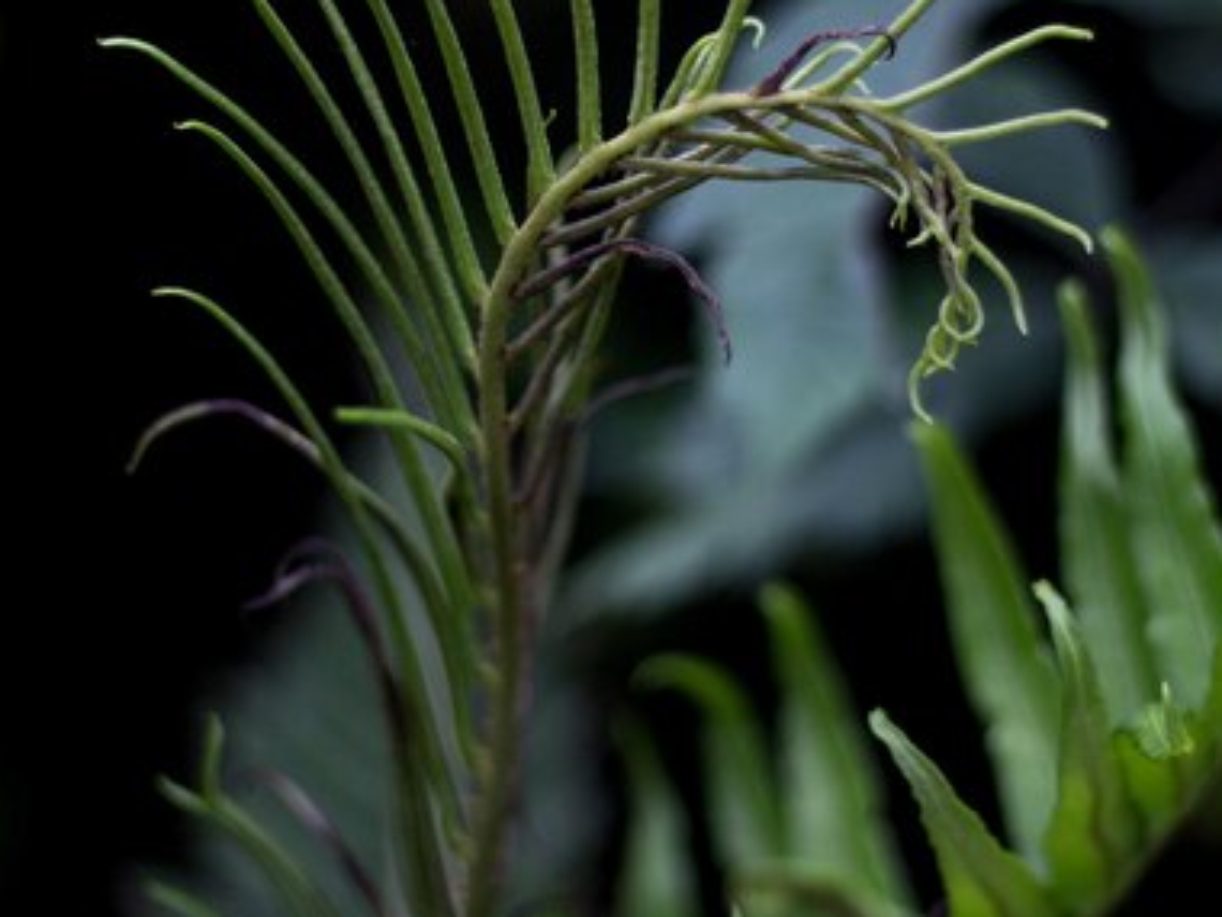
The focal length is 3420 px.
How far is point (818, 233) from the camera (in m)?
0.40
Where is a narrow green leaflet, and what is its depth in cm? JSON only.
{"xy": [1168, 490], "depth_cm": 32.6}
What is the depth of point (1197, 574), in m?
0.32
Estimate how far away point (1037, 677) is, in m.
0.33
